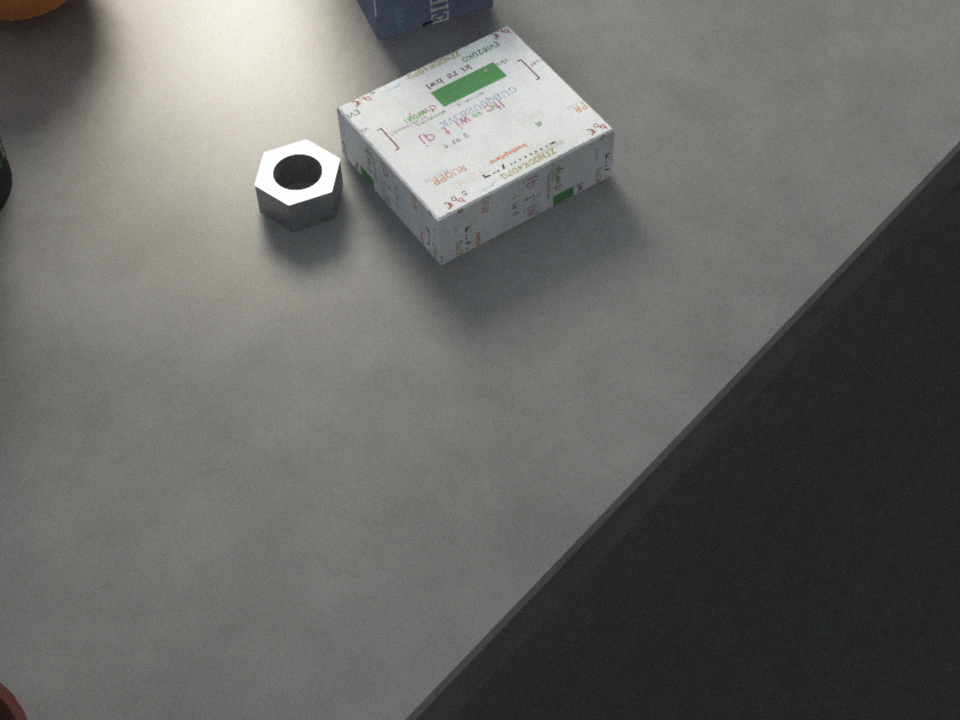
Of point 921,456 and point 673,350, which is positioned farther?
point 921,456

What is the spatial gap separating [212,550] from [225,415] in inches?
2.37

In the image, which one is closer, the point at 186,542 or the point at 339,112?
the point at 186,542

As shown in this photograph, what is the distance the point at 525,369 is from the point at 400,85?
14.1 cm

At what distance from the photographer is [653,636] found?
1547mm

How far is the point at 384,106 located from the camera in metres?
0.764

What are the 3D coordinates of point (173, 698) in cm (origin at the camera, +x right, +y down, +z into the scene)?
(-10.5, 11.6, 63.2)

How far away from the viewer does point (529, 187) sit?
74.5cm

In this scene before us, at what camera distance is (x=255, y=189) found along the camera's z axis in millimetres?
776

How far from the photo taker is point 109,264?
75.2 centimetres

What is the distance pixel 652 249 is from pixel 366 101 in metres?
0.134

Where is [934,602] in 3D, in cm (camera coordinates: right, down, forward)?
(38.5, 20.6, 156.0)

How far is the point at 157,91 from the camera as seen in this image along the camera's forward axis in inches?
32.01

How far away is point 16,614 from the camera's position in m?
0.654

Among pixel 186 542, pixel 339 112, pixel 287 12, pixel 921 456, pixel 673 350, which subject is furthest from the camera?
pixel 921 456

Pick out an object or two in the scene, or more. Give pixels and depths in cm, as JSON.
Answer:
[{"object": "nut", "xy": [295, 170], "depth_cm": 77.2}]

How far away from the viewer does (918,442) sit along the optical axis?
166.0 cm

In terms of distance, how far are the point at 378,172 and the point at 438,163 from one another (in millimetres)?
29
